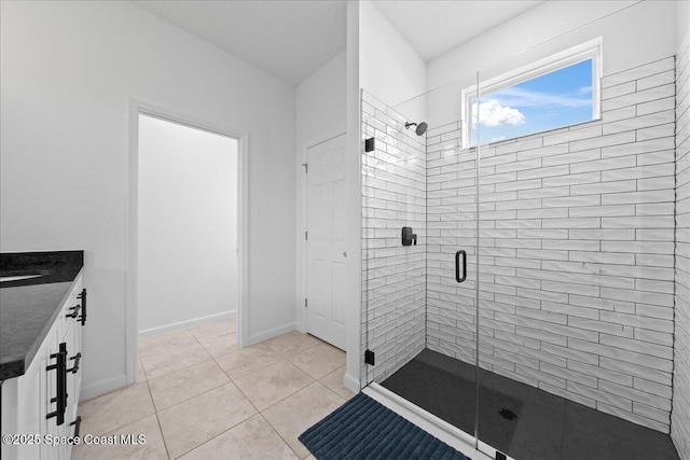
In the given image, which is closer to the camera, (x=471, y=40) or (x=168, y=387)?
(x=168, y=387)

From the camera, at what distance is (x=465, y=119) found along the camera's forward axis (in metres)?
1.94

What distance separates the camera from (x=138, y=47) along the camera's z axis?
1978 millimetres

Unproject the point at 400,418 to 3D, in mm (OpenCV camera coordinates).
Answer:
(339, 1152, 1557)

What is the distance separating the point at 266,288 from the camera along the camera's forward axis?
271 cm

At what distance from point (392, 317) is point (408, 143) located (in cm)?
142

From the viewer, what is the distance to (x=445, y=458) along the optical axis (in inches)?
50.5

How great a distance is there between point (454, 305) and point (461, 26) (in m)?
2.29

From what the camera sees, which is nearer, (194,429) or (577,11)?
(194,429)

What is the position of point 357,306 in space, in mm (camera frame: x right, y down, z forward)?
(91, 562, 1872)

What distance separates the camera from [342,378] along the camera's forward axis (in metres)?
1.99

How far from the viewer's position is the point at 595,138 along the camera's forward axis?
61.6 inches

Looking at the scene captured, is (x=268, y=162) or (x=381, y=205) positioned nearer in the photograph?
(x=381, y=205)

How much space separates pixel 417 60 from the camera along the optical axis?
242 cm

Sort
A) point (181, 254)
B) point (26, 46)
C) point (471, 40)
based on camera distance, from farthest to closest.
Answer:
point (181, 254) → point (471, 40) → point (26, 46)

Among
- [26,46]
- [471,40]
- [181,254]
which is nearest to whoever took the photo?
[26,46]

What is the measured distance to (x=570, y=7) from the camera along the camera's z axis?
1.80 meters

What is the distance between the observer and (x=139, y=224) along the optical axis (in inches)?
111

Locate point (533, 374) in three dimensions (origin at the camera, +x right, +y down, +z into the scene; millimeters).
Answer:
(1287, 988, 1743)

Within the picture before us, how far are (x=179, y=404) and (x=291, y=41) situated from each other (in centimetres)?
302

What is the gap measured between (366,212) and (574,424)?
1727mm

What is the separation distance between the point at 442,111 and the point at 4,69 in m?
2.85

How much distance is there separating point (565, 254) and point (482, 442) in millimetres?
1244
